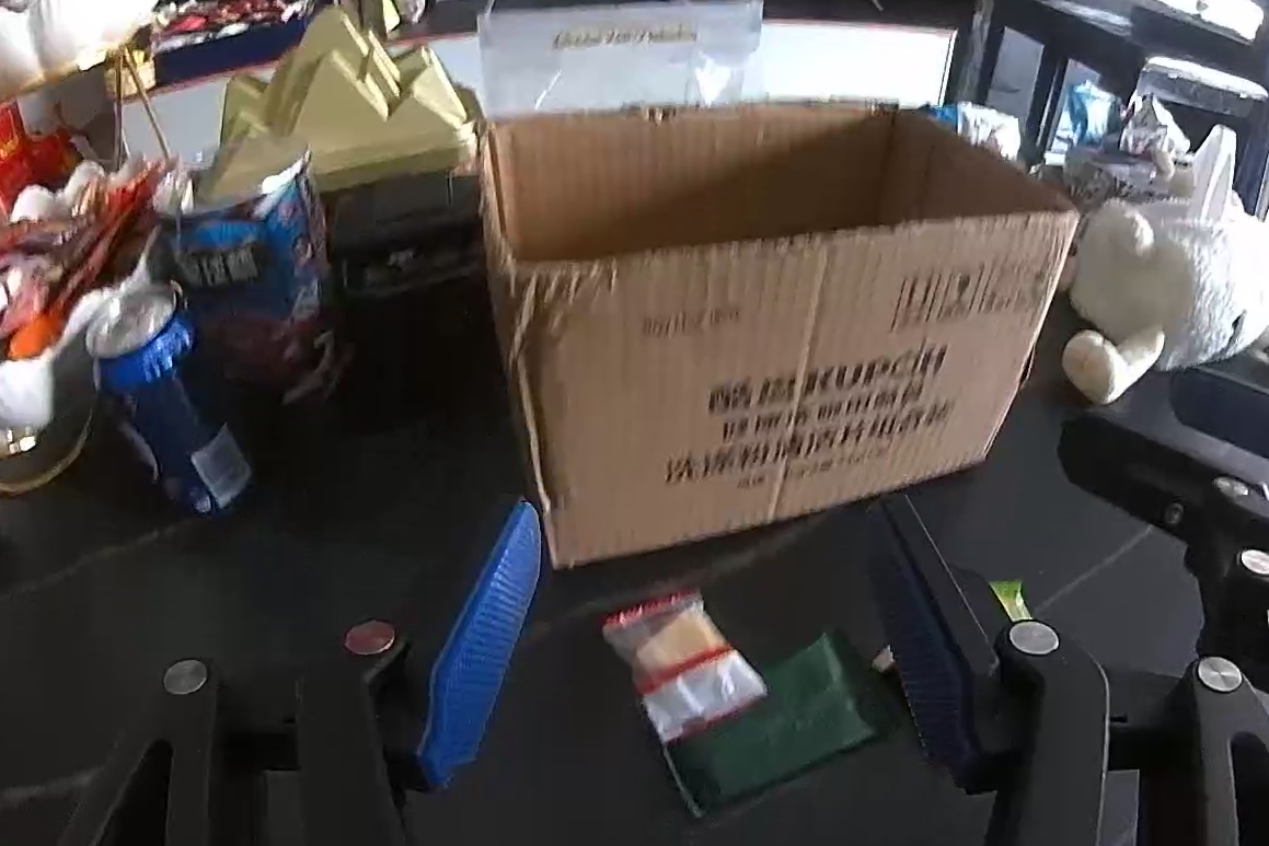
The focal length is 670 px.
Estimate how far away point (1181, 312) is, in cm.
38.2
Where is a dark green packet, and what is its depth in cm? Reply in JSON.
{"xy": [781, 721], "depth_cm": 22.3}
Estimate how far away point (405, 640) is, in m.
0.074
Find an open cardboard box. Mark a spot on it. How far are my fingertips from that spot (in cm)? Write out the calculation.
Where the fingertips would meet: at (699, 512), depth ~ 13.1 cm
Open cardboard box: at (775, 316), depth ~ 22.5 cm
Forward = object depth - fingertip depth = 22.5 - 13.1 = 9.4 cm
Right of the fingertips ~ 2.5 cm
Down from the fingertips ~ -4.2 cm
Straight-line distance = sqrt(forward**2 + right**2 + down**2) = sqrt(9.4**2 + 2.5**2 + (-4.2)**2) = 10.6 cm
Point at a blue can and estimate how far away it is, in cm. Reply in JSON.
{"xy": [162, 404], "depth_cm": 23.2}
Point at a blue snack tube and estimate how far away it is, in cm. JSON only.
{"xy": [261, 273], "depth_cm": 28.8}
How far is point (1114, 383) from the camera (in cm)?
36.7
